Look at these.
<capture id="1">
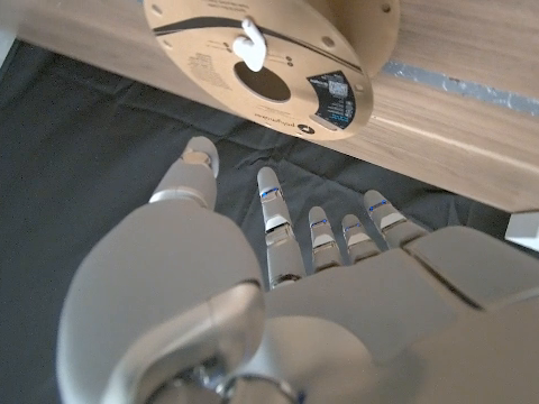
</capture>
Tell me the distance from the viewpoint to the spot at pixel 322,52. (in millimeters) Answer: 156 mm
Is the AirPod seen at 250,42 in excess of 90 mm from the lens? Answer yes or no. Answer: yes
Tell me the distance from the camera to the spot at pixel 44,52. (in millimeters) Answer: 668 mm
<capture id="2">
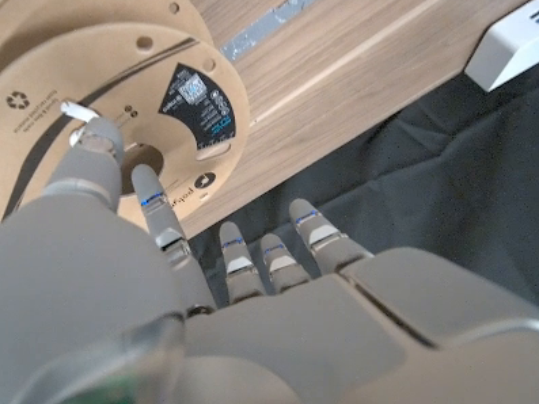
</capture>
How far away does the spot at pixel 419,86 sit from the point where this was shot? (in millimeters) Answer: 479 mm
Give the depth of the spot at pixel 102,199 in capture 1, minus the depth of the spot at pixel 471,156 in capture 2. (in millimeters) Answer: 108 mm
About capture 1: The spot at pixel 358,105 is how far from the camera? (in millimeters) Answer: 192 mm
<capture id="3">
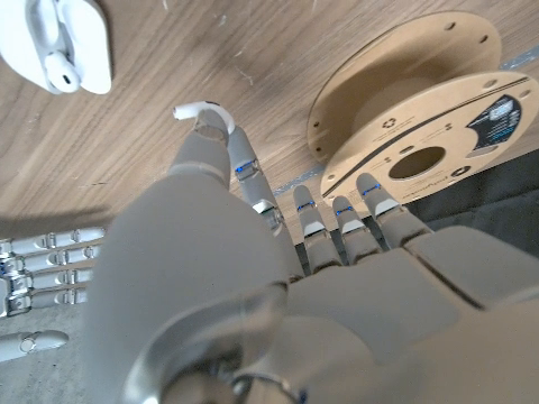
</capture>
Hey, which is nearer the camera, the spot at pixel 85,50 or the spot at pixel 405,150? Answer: the spot at pixel 85,50
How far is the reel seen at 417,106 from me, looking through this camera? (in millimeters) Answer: 171 mm
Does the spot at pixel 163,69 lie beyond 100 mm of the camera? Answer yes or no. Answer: yes
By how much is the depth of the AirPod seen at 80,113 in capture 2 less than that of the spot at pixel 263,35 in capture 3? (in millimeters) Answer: 36 mm
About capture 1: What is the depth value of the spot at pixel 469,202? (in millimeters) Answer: 459 mm
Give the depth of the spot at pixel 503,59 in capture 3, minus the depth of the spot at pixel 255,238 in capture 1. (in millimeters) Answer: -302 mm
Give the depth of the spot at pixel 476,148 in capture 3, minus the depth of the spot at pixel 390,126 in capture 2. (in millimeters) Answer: -298 mm
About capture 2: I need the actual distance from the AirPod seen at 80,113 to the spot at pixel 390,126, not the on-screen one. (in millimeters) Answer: 475 mm
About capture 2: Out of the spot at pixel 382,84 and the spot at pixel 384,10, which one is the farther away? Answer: the spot at pixel 382,84
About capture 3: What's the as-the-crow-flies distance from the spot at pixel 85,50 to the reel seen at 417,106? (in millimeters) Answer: 221 mm
